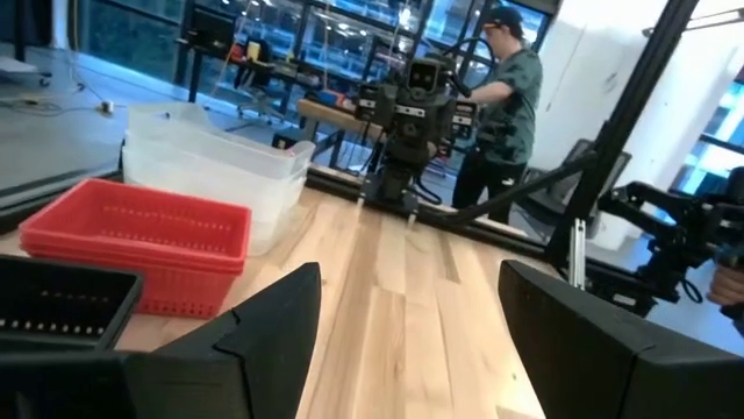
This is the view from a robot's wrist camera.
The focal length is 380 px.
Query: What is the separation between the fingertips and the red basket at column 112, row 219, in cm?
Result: 38.1 cm
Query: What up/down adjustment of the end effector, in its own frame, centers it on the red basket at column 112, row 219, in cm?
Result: Down by 7.8 cm
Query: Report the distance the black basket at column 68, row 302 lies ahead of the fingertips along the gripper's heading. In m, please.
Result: 0.120 m
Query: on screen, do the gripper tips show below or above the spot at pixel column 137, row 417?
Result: Above
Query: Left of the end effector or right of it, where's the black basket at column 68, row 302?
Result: Left
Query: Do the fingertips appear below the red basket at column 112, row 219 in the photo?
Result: Yes
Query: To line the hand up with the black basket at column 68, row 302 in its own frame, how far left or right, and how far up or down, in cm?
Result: Left by 22.0 cm / down by 8.8 cm
